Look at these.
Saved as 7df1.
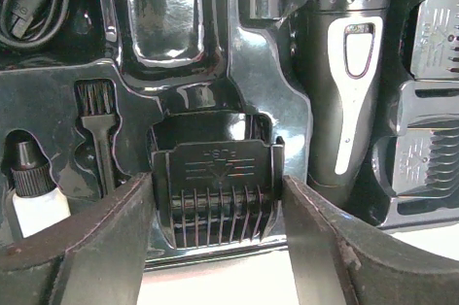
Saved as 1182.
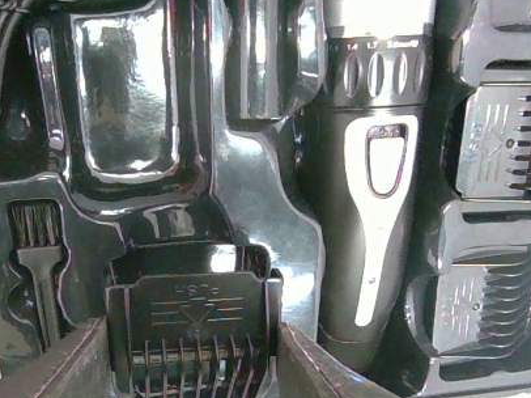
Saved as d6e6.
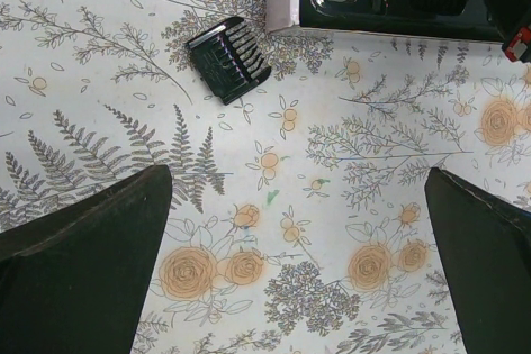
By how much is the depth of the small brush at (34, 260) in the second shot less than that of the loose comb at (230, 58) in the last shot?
14.2 cm

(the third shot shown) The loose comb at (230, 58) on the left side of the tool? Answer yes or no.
yes

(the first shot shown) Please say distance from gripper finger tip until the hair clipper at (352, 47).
8.0 cm

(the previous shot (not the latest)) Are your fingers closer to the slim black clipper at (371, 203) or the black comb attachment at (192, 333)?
the black comb attachment

